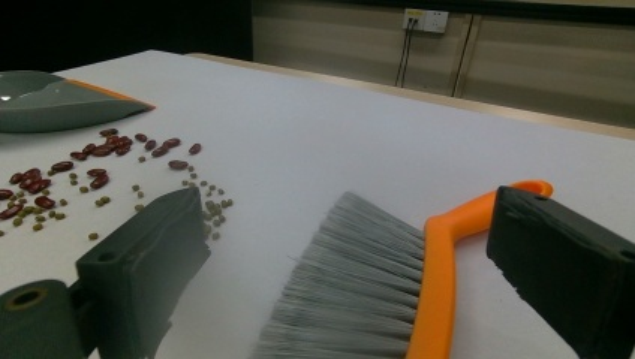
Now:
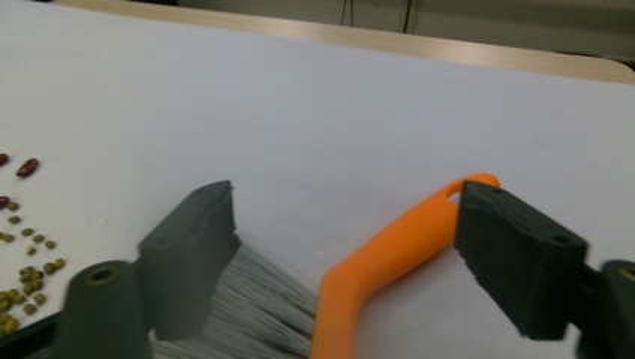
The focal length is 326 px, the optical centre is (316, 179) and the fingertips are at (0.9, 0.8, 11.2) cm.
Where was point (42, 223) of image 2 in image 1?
[211, 179]
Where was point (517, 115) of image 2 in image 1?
[566, 154]
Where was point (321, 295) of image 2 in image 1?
[424, 229]
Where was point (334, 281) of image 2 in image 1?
[434, 224]
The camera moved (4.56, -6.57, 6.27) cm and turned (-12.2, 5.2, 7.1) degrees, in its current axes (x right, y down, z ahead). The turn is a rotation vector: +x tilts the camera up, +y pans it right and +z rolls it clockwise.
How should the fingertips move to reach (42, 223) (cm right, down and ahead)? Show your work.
Same point in image 1: (211, 179)
Lens distortion: small
Without the rotation = (211, 179) rotated by (12.2, -5.2, -7.1) degrees = (171, 123)
Disparity in x = 171 - 42 = 129 px
Pixels from centre = 171 - 316 = -145 px
Depth = (focal length * move right - pixels from centre * move ahead) / disparity = (326 * 4.56 - (-145) * 6.27) / 129 = (1486.56 - (-909.15)) / 129 = 2395.71 / 129 = 18.6 cm
Right of the camera ~ -15.8 cm
Down from the camera ~ 2.5 cm
Offset = (right, down, depth) - fingertips = (-15.8, 2.5, 18.6) - (0.9, 0.8, 11.2) = (-16.7, 1.7, 7.4) cm
Between the fingers? no
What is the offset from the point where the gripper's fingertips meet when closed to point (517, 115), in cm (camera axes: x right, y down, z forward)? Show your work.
Same point in image 1: (566, 154)
Lens distortion: small
Without the rotation = (566, 154) rotated by (12.2, -5.2, -7.1) degrees = (523, 57)
Disparity in y = 57 - 115 = -58 px
Pixels from centre = 57 - 179 = -122 px
Depth = (focal length * move down - pixels from centre * move ahead) / disparity = (326 * (-6.57) - (-122) * 6.27) / (-58) = (-2141.82 - (-764.94)) / (-58) = -1376.88 / (-58) = 23.7 cm
Right of the camera = (x - centre x) * depth / focal length = (517 - 316) * 23.7 / 326 = 14.6 cm
Down from the camera = (y - centre y) * depth / focal length = (115 - 179) * 23.7 / 326 = -4.7 cm
Offset = (right, down, depth) - fingertips = (14.6, -4.7, 23.7) - (0.9, 0.8, 11.2) = (13.7, -5.5, 12.5) cm
Between the fingers? no
